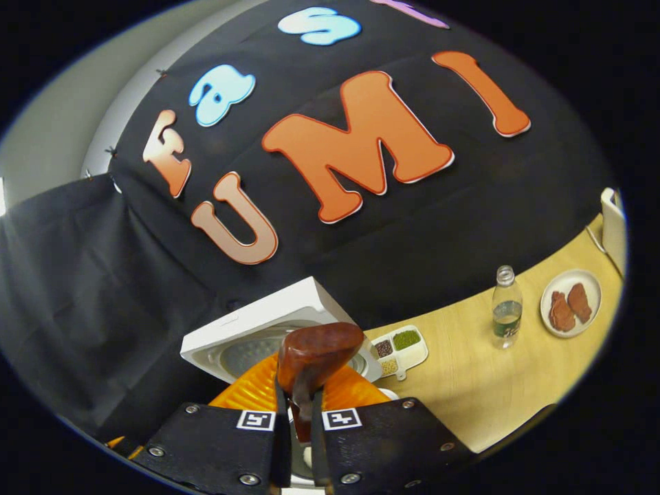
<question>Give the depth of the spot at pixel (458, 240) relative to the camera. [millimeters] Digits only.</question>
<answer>487</answer>
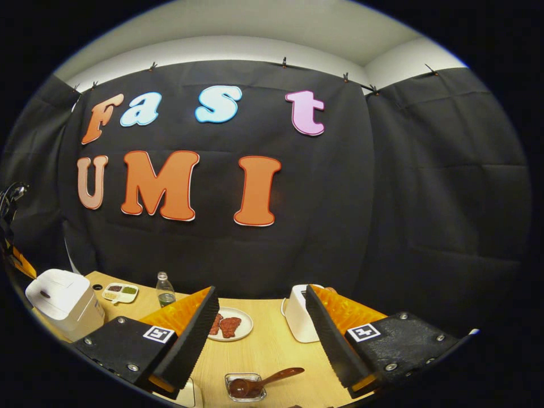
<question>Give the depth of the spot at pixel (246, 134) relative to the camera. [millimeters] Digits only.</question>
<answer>678</answer>
